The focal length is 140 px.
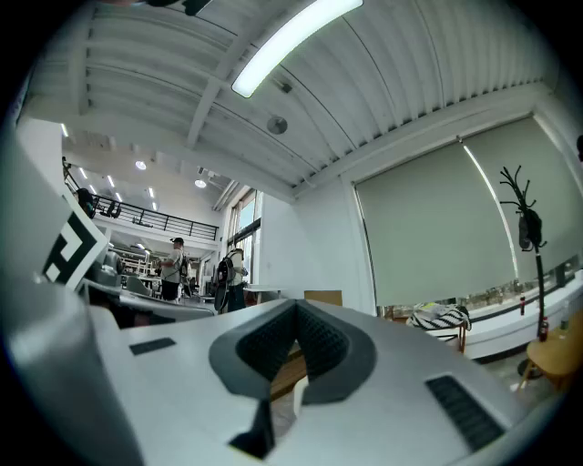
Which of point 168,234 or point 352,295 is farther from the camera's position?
point 168,234

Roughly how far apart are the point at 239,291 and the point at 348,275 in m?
1.73

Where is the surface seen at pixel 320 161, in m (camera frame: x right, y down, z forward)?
(0.390, -1.199, 2.083)

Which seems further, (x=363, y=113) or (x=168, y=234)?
(x=168, y=234)

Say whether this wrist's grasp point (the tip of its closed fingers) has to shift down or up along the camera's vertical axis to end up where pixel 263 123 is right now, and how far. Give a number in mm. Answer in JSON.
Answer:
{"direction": "up", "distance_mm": 1410}

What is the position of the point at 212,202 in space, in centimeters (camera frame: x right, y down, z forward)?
(-468.5, -180.8, 692.9)

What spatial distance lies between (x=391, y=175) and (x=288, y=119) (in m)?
1.56

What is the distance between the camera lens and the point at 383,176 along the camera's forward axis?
5.676 feet

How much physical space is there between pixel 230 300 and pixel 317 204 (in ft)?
7.39

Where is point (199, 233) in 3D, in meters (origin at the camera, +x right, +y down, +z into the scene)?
(-4.960, -0.065, 6.253)

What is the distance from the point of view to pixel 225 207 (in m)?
6.85

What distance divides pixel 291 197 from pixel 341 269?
1634mm

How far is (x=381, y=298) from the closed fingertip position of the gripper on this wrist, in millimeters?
1878

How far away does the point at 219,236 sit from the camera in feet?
21.82

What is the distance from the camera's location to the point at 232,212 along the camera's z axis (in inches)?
258.52

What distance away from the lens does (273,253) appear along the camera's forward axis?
9.508 ft

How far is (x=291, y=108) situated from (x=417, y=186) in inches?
70.87

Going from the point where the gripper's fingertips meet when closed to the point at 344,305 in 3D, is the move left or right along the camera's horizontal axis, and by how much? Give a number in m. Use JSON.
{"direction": "right", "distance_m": 0.621}

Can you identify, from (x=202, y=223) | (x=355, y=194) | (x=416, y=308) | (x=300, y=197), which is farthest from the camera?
(x=202, y=223)

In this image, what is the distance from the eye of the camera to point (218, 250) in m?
6.35

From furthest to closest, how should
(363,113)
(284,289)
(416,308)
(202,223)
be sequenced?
1. (202,223)
2. (284,289)
3. (363,113)
4. (416,308)

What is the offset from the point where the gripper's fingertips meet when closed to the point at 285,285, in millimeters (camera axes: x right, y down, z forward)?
(-190, 876, 2327)

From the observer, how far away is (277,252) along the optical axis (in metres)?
2.81

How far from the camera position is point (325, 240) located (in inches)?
80.10

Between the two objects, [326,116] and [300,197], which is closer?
[326,116]

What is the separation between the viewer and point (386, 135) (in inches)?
57.85

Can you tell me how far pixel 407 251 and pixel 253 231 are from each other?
4.14 m
